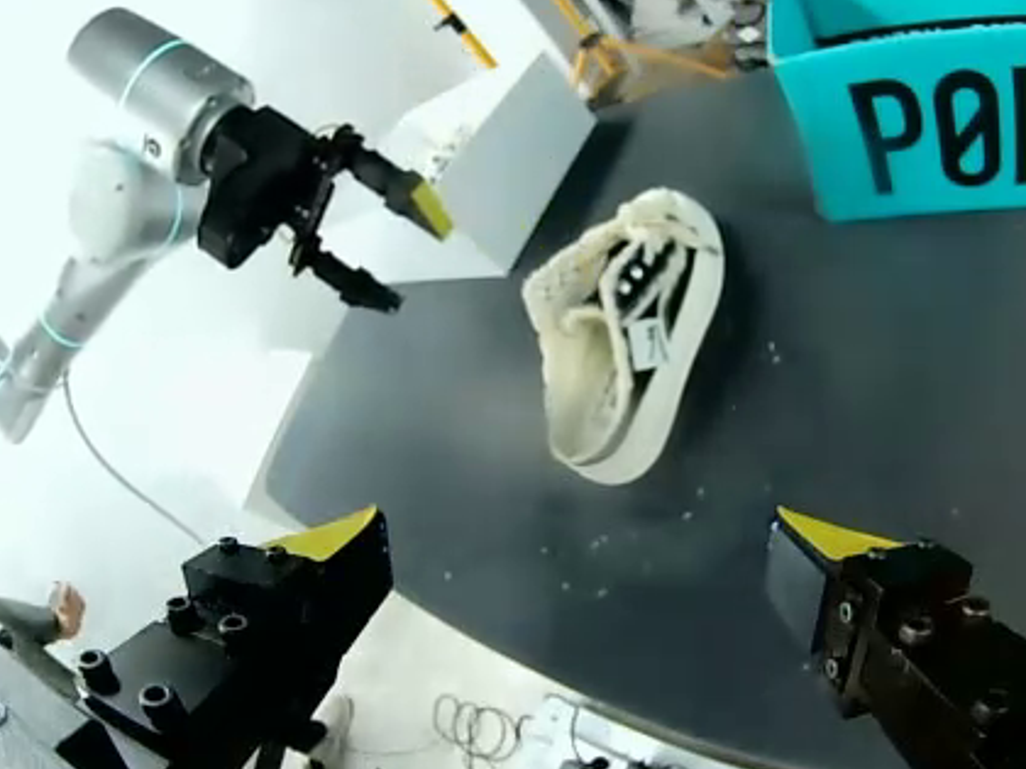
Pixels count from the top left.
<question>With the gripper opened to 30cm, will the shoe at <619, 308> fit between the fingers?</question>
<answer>Yes.</answer>
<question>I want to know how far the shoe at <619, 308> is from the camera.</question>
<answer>The shoe at <619, 308> sits about 346mm away.</answer>
